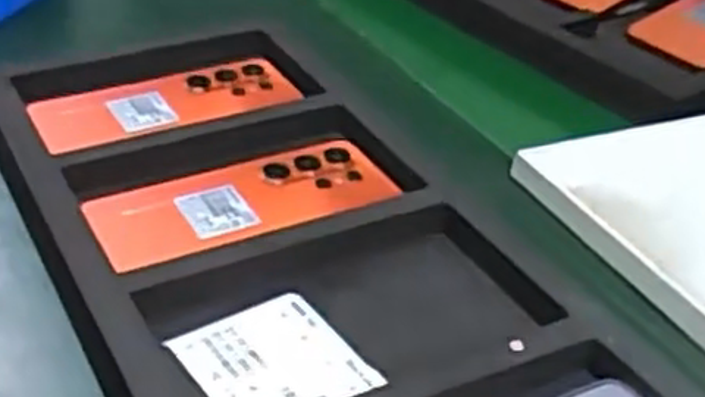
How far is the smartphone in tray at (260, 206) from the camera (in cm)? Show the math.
Edges: (96, 240), (381, 169)
Actual size: about 16.3 cm
Size in the image = sqrt((381 - 96)^2 + (240 - 169)^2) = 294 px
Focal length: about 1010 px
Depth = focal length * actual size / size in the image = 1010 * 16.3 / 294 = 56.0 cm
